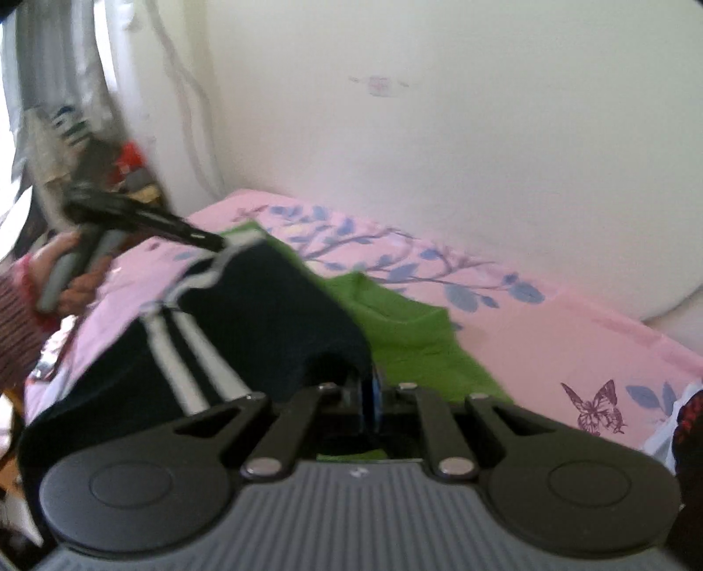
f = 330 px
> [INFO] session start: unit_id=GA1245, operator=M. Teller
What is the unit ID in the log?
GA1245
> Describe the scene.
A camera above a black gripper looks over a bed with a pink sheet beside a pale wall. A green garment and a dark one with white stripes lie on the bed. At the left, a person's hands hold a dark handheld device in front of a cluttered, blurry background.
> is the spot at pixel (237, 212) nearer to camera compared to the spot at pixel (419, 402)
No.
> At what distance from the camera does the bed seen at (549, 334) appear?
28 cm.
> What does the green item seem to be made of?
Soft fabric
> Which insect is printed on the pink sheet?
Butterfly
